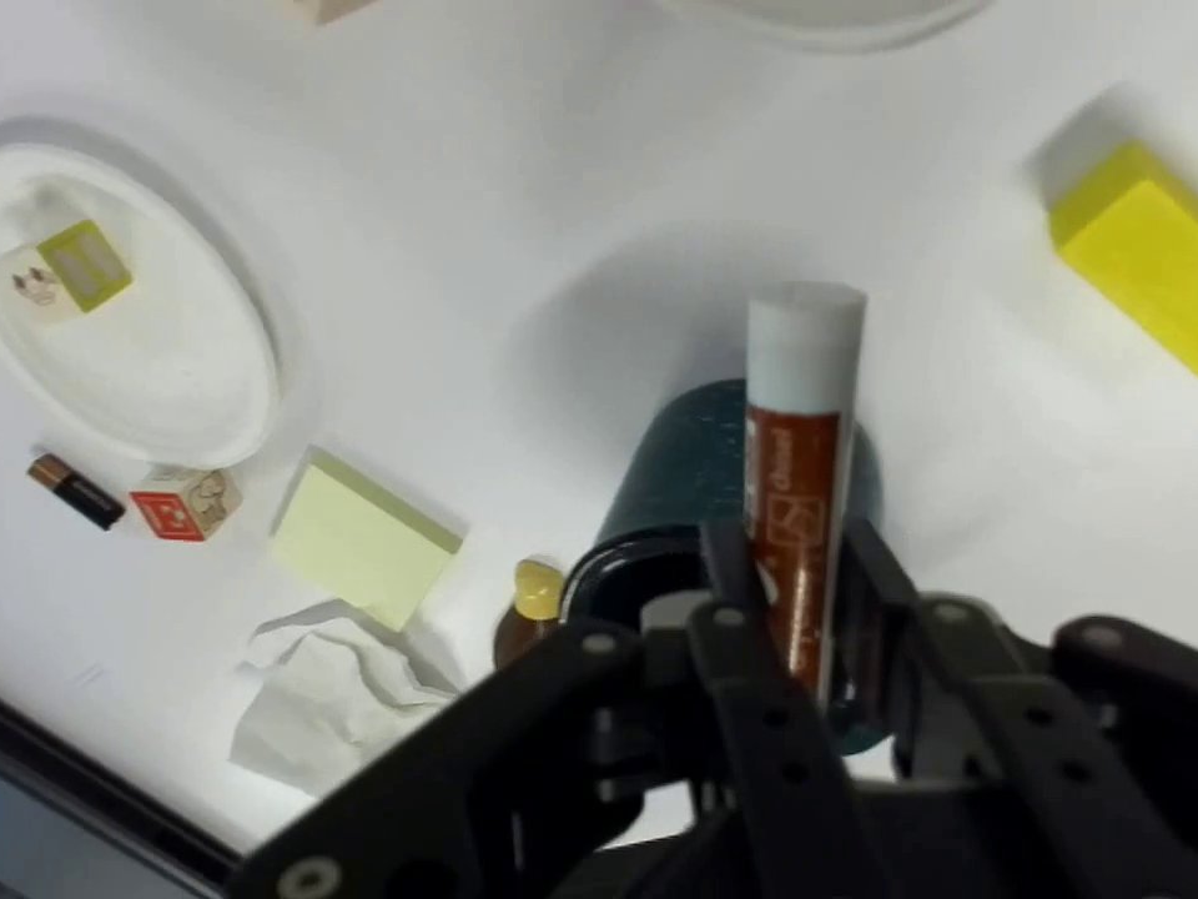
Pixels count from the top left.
Is the toy block near [84, 267] more than 2 cm wide, edge to edge? yes
Between the dark mug near [686, 468] and the yellow block near [1179, 267], which is further from where the shot was taken? the dark mug
Give me the depth of the toy block near [84, 267]. 36.5 cm
Can you estimate how far the plate near [185, 365] is from the dark mug near [686, 468]? 25.1 cm
